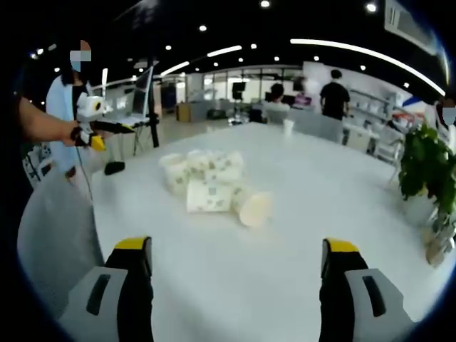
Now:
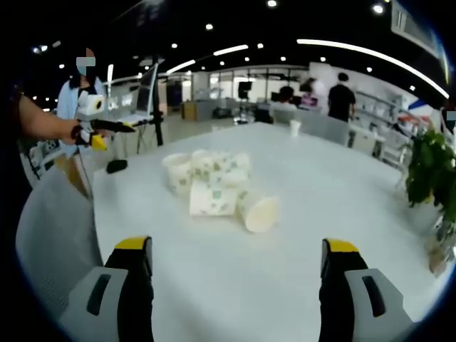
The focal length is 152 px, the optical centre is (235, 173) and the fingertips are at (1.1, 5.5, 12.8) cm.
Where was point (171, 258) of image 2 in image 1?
[170, 255]
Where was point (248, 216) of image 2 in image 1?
[242, 211]
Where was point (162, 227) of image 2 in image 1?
[161, 226]
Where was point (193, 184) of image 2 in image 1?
[189, 182]
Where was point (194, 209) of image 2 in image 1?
[191, 206]
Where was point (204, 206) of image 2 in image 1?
[201, 202]
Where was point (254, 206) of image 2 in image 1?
[247, 202]
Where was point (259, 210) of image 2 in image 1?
[253, 206]
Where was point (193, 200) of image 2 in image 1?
[190, 198]
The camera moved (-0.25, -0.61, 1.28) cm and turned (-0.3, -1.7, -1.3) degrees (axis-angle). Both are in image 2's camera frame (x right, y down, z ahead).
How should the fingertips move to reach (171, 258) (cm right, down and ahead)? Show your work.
Same point in image 1: (170, 255)
Lens distortion: too large to triangulate
Depth ≈ 20.1 cm
Right of the camera ≈ -10.5 cm
Down from the camera ≈ 13.9 cm
Offset = (right, down, depth) - fingertips = (-10.5, 13.9, 20.1) - (1.1, 5.5, 12.8) = (-11.6, 8.4, 7.3) cm
Is that point where the fingertips would close? no
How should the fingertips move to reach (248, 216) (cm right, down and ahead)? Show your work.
Same point in image 1: (242, 211)
Lens distortion: small
Without the rotation = (242, 211) rotated by (0.3, 1.7, 1.3) degrees = (246, 210)
Disparity in y = 210 - 216 = -6 px, too small to triangulate
Depth ≈ 24.2 cm
Right of the camera ≈ 2.0 cm
Down from the camera ≈ 7.0 cm
Offset = (right, down, depth) - fingertips = (2.0, 7.0, 24.2) - (1.1, 5.5, 12.8) = (0.9, 1.5, 11.4) cm
Is that point where the fingertips would close? no
